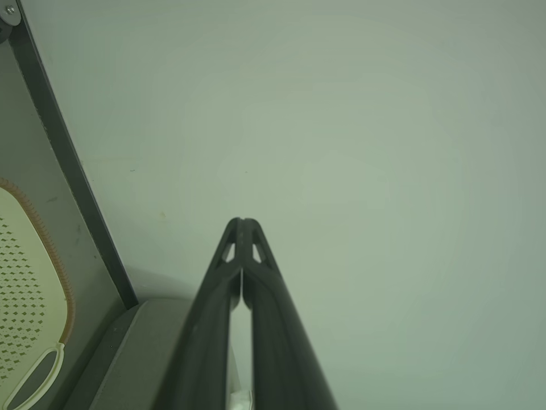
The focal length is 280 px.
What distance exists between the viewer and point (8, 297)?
0.399 metres

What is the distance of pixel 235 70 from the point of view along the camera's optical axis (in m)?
0.504

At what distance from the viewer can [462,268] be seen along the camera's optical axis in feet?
2.300

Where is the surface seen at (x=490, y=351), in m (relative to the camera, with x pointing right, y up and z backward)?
(0.657, -0.442, -0.850)

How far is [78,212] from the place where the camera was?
2.096ft

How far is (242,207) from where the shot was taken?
0.639m

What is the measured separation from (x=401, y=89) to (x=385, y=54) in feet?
0.223

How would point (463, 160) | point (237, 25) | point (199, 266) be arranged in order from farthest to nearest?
point (199, 266) > point (463, 160) > point (237, 25)

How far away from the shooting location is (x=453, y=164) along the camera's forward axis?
58.2 cm

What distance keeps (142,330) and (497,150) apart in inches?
34.66

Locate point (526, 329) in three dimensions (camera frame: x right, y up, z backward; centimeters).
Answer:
(71.6, -35.3, -80.1)

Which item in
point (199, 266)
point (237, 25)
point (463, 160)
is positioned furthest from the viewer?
point (199, 266)

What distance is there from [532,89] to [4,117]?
957 millimetres

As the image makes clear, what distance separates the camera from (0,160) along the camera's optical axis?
443mm

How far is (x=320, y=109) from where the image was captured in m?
0.537

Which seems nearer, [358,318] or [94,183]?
[94,183]

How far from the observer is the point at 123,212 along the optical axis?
0.648m

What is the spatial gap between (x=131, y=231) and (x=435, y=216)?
726 mm

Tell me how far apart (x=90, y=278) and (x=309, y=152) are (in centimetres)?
64.3

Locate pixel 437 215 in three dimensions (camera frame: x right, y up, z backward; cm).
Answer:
(35.8, -2.4, -63.6)

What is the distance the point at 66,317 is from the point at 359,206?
0.611m

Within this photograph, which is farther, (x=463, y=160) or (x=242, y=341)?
(x=242, y=341)

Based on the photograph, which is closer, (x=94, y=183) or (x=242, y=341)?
(x=94, y=183)
